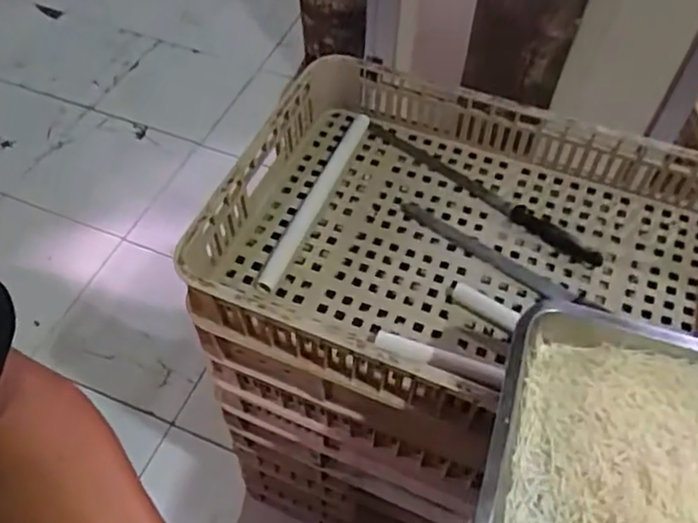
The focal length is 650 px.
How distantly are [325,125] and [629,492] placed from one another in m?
0.626

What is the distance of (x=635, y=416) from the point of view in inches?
21.87

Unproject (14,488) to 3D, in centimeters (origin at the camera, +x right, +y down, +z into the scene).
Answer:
(-17.9, 12.1, 34.5)

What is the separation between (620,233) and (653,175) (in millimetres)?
87

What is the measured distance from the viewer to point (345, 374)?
70.2 cm

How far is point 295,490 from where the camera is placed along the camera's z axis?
45.32 inches

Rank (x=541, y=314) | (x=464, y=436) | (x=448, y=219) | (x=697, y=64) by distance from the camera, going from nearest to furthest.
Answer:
(x=541, y=314) < (x=464, y=436) < (x=448, y=219) < (x=697, y=64)

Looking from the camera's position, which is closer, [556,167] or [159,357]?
[556,167]

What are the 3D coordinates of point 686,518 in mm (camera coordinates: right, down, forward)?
(261, 199, 499)

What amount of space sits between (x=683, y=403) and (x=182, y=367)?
1208 mm

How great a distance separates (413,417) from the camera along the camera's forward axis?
69.8 centimetres

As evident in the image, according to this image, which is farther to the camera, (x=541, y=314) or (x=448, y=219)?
(x=448, y=219)

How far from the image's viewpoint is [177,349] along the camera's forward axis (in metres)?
1.565

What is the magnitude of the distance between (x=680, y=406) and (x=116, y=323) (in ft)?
4.498

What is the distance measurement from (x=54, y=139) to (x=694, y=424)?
1985mm

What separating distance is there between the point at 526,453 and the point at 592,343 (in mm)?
127

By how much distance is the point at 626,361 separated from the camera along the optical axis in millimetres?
583

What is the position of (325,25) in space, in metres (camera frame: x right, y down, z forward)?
(-0.079, -0.799, 2.187)

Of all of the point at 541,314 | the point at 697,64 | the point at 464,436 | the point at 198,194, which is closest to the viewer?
the point at 541,314

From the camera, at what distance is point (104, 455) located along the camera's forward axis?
388 mm

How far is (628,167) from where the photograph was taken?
0.843 metres

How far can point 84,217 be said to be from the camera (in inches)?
73.29

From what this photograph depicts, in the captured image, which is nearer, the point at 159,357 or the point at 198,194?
the point at 159,357
